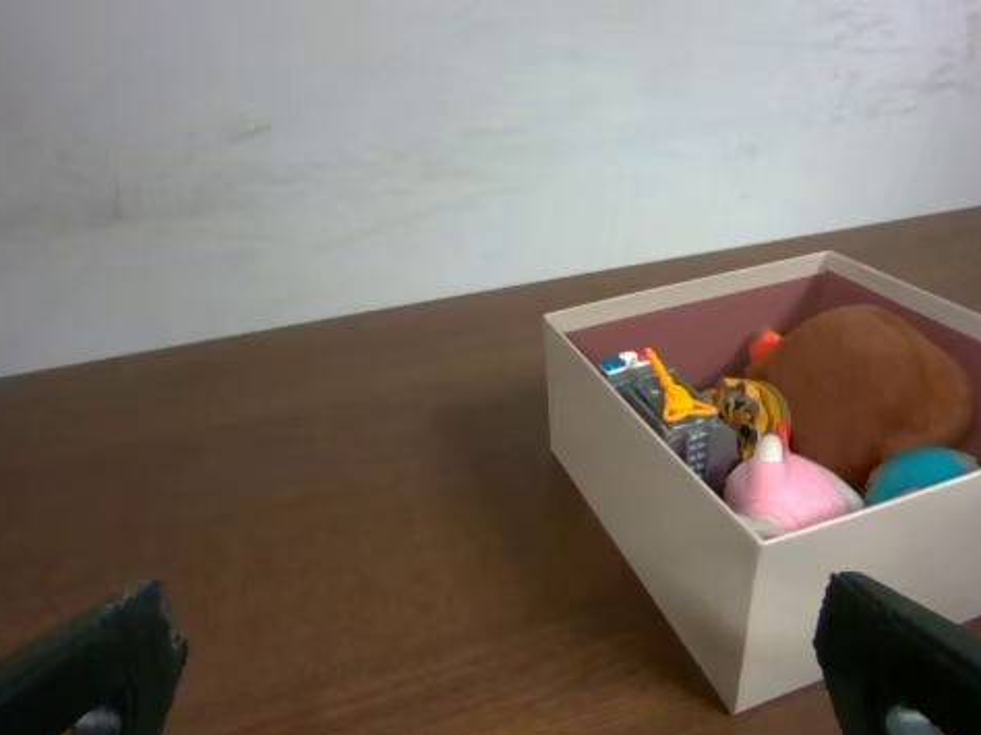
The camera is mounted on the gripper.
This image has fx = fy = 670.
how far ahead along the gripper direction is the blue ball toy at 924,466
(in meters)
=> The blue ball toy at 924,466 is 0.17 meters ahead.
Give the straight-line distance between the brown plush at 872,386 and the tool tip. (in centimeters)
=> 29 centimeters.
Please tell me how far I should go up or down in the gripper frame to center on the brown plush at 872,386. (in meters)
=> The TCP, moving up or down in the gripper frame to center on the brown plush at 872,386, needs to go 0.07 meters down.
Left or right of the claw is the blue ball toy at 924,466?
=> Confirmed: right.
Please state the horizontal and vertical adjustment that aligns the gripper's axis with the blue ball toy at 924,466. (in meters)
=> It's 0.18 meters to the right and 0.09 meters down in the gripper's frame.
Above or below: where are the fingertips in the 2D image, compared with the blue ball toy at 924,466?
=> The fingertips appear below the blue ball toy at 924,466 in the 2D image.
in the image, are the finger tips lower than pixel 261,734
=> No.
